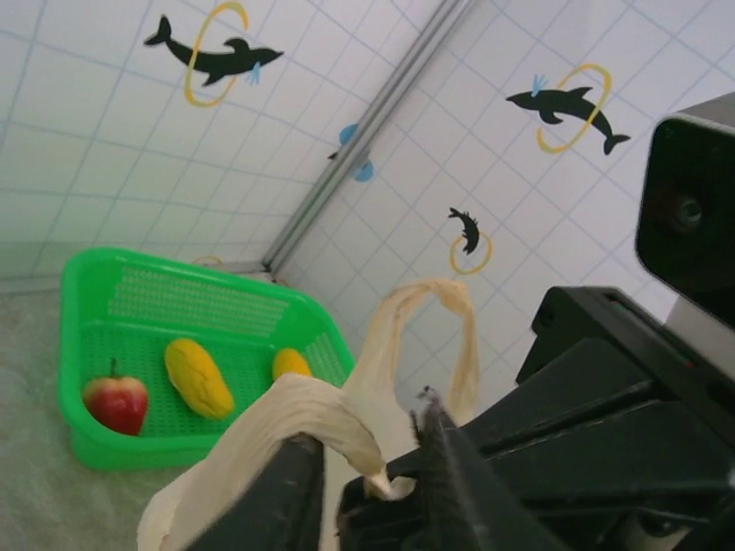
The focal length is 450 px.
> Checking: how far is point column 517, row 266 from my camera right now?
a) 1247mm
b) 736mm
b)
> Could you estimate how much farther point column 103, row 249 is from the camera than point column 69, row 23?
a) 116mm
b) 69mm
a)
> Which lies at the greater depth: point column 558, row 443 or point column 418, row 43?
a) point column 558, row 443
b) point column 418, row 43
b)
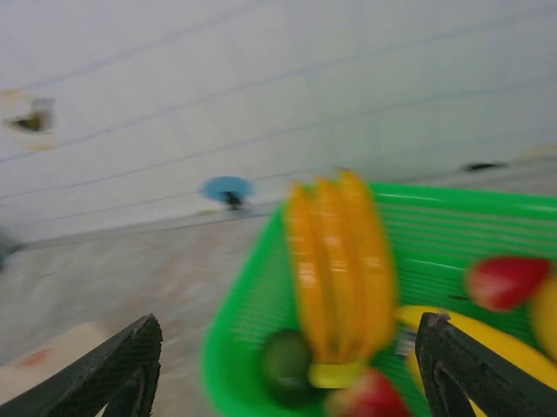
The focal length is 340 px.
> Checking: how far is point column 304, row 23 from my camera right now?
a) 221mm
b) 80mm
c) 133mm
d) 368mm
d)
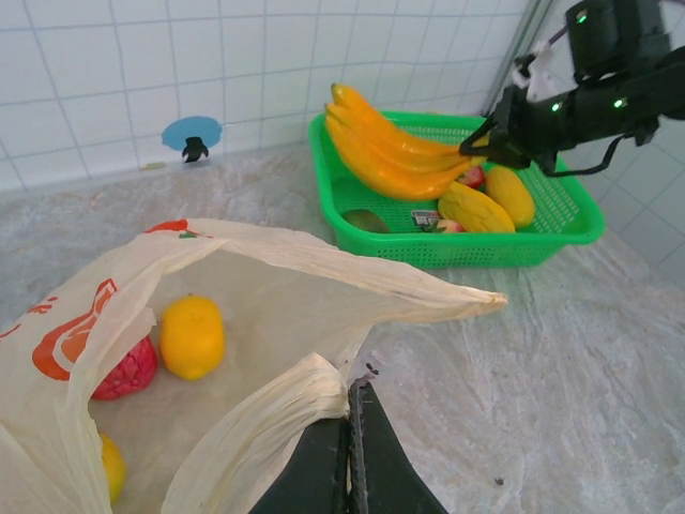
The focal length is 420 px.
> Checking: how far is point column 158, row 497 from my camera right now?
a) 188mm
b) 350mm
b)
